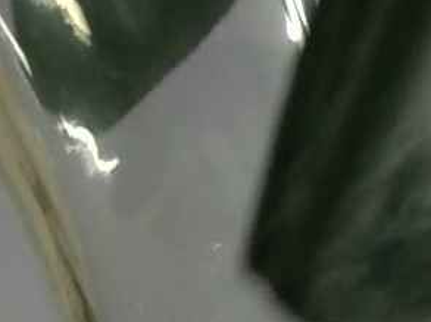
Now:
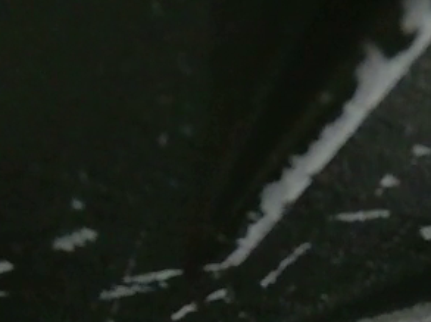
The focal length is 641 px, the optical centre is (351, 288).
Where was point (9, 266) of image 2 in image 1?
out of view
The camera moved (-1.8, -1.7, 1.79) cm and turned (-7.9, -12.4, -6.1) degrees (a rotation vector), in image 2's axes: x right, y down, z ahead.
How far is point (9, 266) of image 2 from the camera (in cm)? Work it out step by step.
Same point in image 1: out of view, so can't triangulate
Depth ~ 3.7 cm
